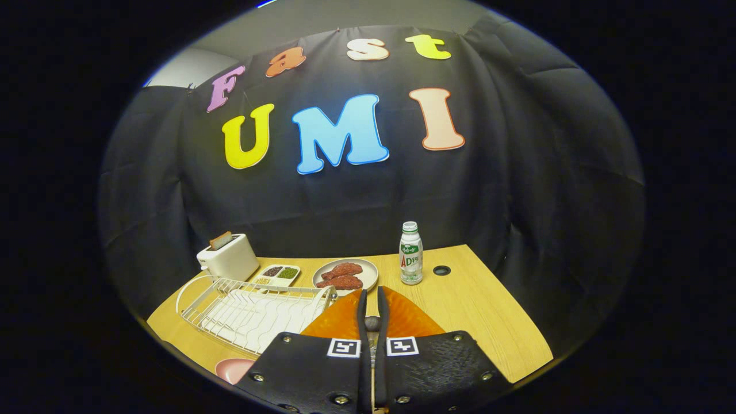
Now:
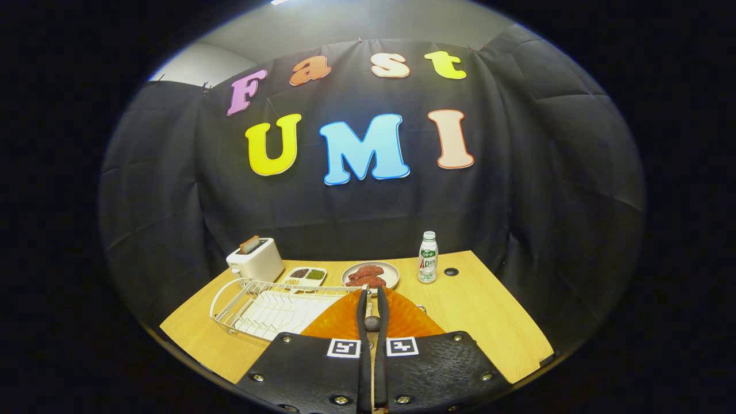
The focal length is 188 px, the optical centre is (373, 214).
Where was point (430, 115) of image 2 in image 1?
[411, 94]
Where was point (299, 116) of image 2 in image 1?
[272, 105]
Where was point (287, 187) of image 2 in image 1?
[261, 179]
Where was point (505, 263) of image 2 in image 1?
[506, 259]
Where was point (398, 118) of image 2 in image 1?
[374, 98]
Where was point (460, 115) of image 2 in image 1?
[445, 93]
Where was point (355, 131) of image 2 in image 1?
[328, 116]
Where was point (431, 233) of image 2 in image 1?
[412, 224]
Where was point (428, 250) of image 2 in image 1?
[409, 245]
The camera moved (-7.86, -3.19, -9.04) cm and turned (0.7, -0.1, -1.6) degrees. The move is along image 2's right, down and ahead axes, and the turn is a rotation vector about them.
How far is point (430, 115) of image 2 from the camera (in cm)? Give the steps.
Match in image 1: (411, 94)
Lens distortion: too large to triangulate
Estimated depth ≈ 64.7 cm
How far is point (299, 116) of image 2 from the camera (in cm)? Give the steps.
Match in image 1: (272, 105)
Lens distortion: too large to triangulate
Estimated depth ≈ 66.4 cm
